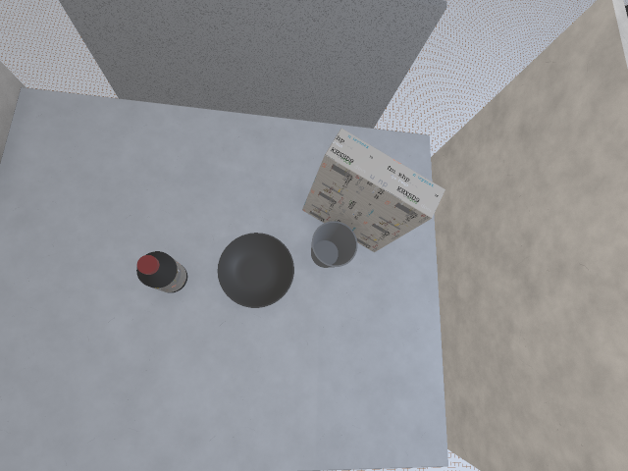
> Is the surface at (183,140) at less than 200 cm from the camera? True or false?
True.
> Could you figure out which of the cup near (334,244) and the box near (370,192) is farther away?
cup
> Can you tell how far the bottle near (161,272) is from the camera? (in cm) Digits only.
58.0
